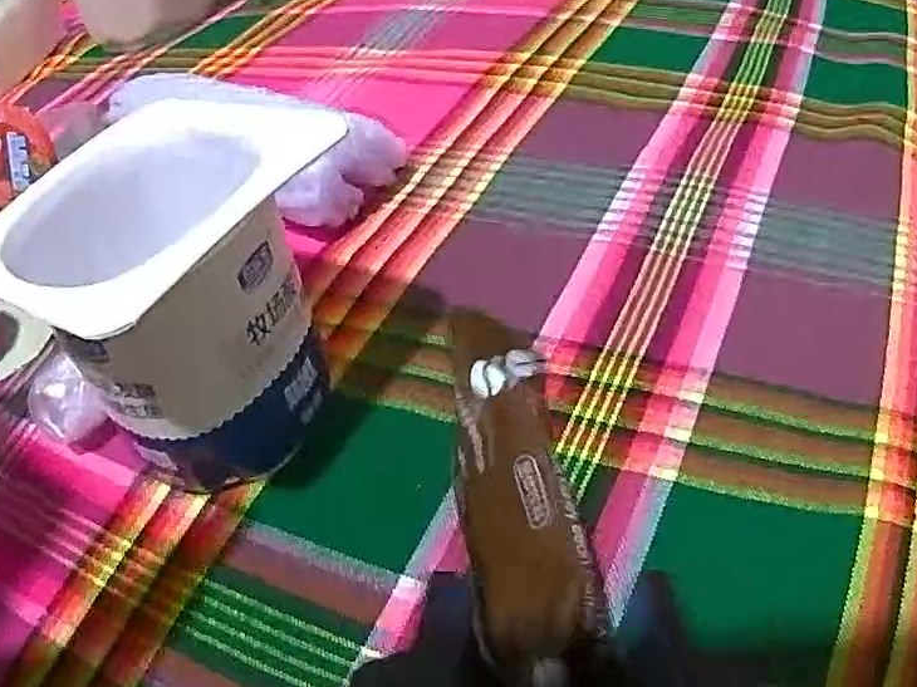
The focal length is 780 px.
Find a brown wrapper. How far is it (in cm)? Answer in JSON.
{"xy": [543, 607], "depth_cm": 11.3}
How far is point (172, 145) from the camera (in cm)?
13.7
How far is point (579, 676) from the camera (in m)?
0.109
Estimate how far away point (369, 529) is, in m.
0.143
